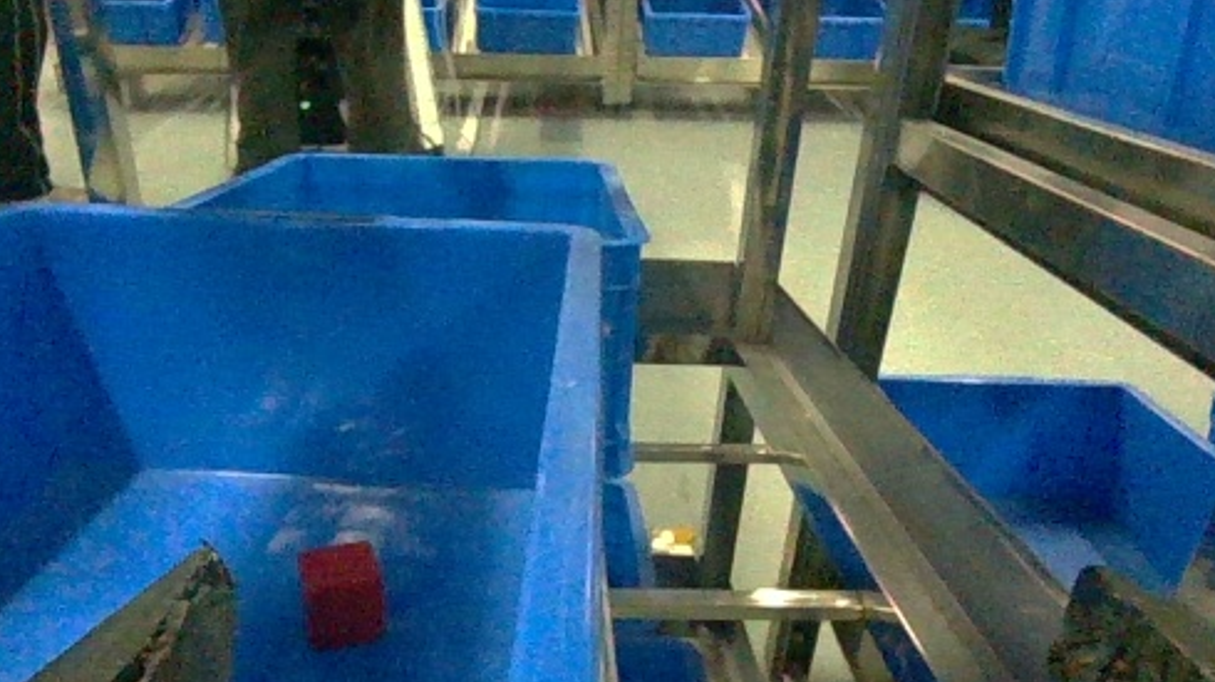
To pick up the block seen at (345, 593), how wide is it across? Use centimetres.
Answer:
3.5 cm
Which one is closer up, the block seen at (345, 593) or the blue bin seen at (70, 326)?
Answer:
the block
How much distance lies between the blue bin seen at (70, 326) and the block seen at (345, 593), point to point? Use centimetres.
Answer:
27.1 cm
